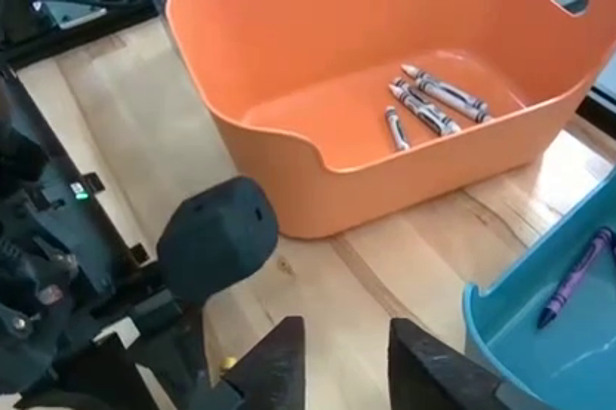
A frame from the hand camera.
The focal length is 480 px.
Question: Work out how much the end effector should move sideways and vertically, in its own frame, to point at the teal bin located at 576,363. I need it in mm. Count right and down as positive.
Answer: +143, +95

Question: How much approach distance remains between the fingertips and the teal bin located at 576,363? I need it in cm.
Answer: 14.2

